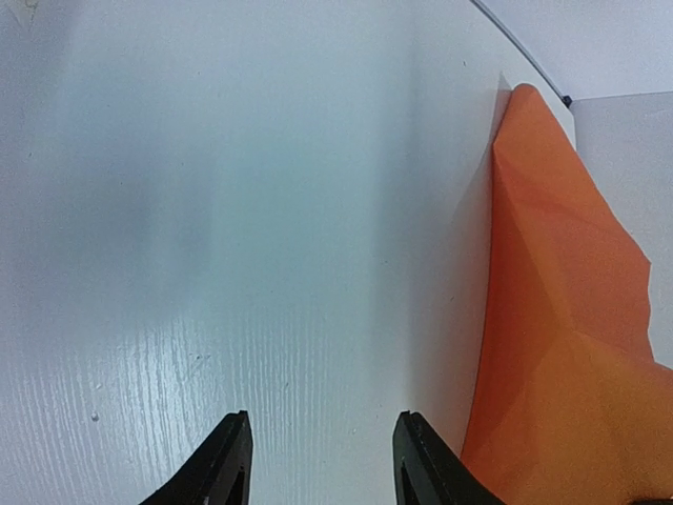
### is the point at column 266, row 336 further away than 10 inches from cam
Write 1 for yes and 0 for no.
0

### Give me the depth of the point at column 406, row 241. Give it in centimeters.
25.6 centimeters

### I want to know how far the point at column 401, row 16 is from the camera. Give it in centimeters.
24.7 centimeters

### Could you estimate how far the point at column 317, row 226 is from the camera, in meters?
0.207 meters

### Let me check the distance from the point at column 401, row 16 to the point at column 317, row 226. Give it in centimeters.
19.3 centimeters

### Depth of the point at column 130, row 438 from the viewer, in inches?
5.6 inches

